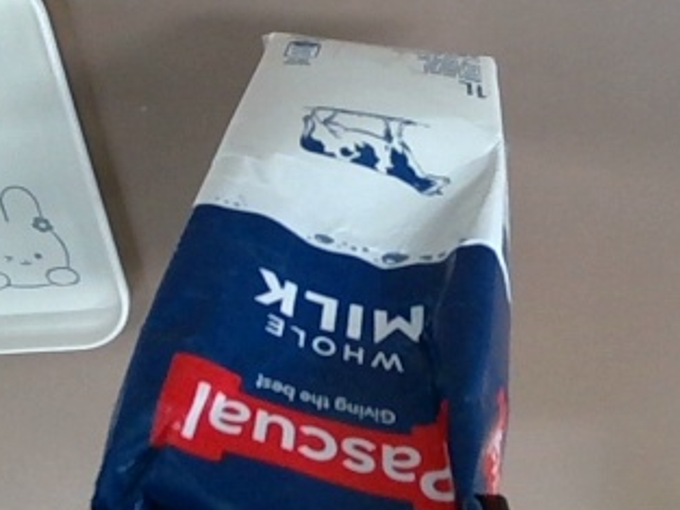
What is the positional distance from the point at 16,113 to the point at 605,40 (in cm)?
28.3

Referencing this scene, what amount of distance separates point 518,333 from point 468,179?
0.262 metres

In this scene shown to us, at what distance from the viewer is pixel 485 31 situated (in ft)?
1.231

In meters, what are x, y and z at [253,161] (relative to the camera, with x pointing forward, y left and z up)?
(0.206, 0.021, 0.023)

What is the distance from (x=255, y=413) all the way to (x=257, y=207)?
5.9 cm

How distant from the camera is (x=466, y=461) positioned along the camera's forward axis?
14.5cm

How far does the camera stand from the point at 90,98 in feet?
1.348

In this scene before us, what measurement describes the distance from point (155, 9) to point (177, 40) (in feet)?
0.055

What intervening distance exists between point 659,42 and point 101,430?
0.390m

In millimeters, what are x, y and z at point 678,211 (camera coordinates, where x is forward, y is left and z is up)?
(412, -168, 22)

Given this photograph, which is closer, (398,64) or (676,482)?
(398,64)

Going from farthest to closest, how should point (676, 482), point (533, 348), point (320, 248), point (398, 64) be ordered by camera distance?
point (676, 482) > point (533, 348) > point (398, 64) > point (320, 248)

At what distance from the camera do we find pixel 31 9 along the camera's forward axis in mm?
386

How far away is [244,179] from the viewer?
0.201 meters

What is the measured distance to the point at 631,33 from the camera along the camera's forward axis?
369 millimetres

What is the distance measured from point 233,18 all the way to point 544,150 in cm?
16.0

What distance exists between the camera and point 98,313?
47.2cm

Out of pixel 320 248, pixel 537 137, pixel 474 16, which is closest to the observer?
pixel 320 248

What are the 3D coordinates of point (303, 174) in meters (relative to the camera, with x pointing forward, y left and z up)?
(0.205, 0.009, 0.020)

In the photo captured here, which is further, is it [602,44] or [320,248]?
[602,44]

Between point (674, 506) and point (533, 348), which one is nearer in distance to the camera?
point (533, 348)

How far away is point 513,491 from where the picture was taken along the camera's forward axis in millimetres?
524

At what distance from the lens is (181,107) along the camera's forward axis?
1.342 feet
